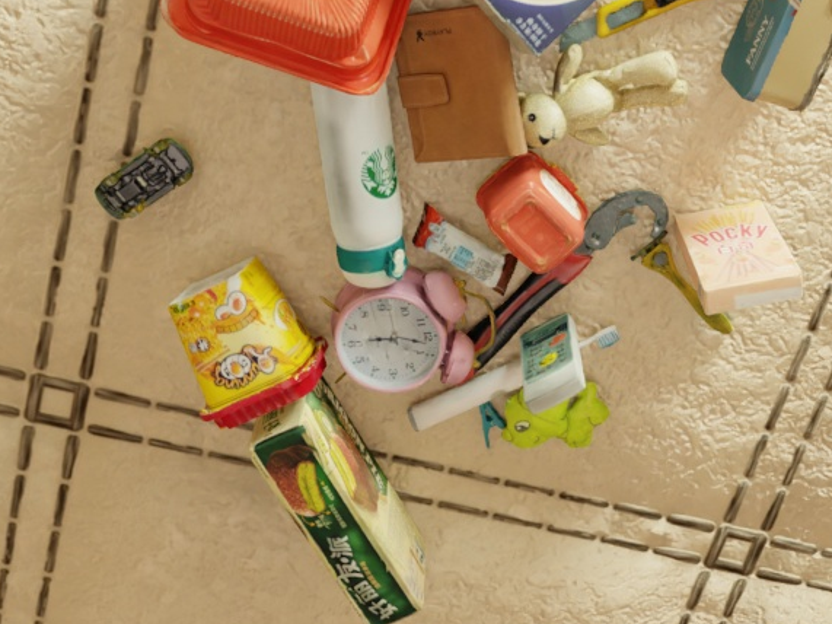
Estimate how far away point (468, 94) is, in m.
1.130
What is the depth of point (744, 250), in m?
1.171
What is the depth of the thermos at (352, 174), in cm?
117.0
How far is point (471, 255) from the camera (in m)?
1.208
